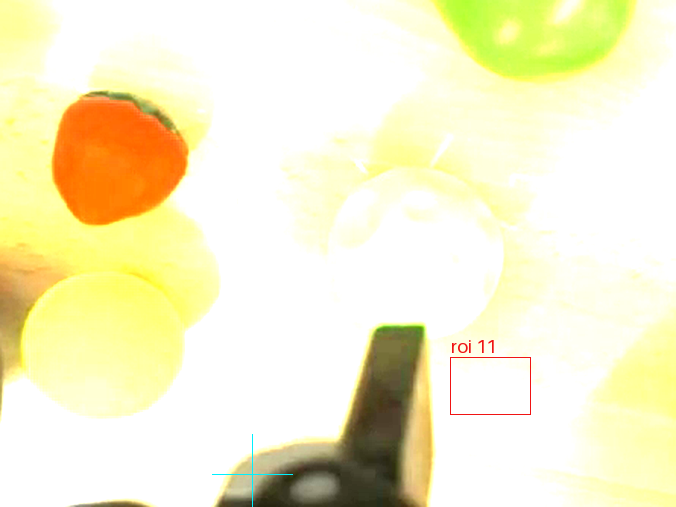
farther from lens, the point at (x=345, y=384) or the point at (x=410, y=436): The point at (x=345, y=384).
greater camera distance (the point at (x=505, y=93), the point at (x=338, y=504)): The point at (x=505, y=93).
